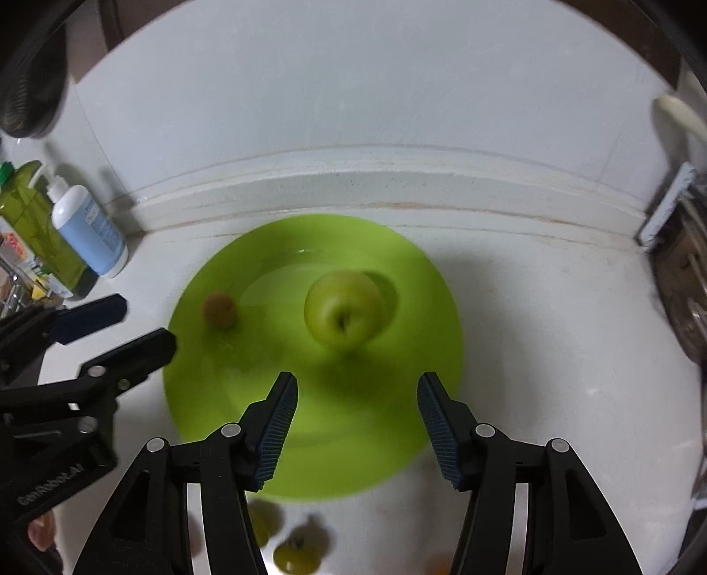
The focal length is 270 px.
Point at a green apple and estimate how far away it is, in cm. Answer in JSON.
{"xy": [344, 302], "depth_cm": 15.7}
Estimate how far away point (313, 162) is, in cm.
23.3
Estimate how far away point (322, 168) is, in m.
0.233
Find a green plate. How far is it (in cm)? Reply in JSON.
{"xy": [357, 428], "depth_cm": 15.1}
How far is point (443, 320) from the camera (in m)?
0.175
